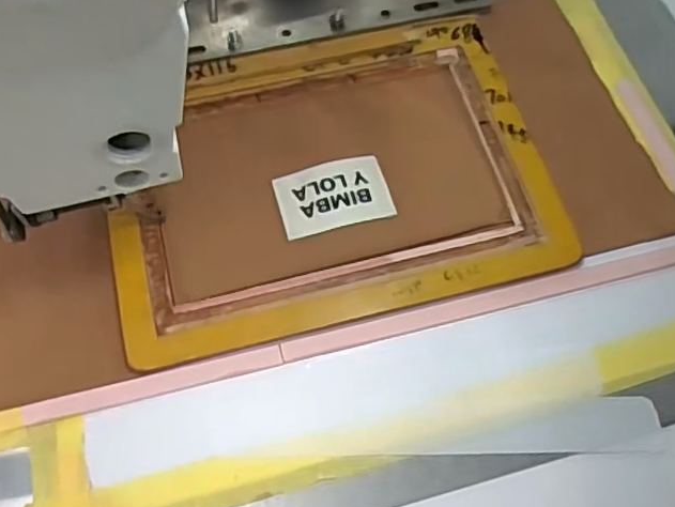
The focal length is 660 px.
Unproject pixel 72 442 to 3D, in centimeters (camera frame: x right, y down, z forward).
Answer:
(-11.9, 8.5, 29.4)

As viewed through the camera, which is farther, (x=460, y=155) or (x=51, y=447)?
(x=460, y=155)

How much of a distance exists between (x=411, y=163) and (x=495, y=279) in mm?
79

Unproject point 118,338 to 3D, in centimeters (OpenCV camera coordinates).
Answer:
(-10.4, 4.0, 31.1)

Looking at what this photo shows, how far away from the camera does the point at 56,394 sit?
0.299m

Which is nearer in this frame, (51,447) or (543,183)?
(51,447)

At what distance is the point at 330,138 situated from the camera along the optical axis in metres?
0.363

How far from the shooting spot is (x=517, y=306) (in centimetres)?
32.3

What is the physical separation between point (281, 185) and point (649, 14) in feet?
0.861

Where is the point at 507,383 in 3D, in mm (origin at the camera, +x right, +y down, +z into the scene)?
(80, 61, 310)

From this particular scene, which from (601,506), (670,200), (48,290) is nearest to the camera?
(601,506)

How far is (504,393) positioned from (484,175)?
0.118m

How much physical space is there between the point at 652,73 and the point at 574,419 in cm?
23.4

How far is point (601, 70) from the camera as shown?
1.294 feet

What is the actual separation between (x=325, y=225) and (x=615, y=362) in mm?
157

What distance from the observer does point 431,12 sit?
39.5 centimetres

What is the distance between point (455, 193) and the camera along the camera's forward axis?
0.351m

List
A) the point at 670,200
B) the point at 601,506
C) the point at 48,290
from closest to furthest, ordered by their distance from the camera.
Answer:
the point at 601,506, the point at 48,290, the point at 670,200

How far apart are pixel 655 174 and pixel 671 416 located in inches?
5.31

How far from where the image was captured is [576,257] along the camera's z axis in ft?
1.098

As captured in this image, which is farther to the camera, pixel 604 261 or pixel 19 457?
pixel 604 261

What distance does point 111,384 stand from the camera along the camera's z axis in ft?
0.989

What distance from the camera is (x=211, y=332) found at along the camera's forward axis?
0.316 m
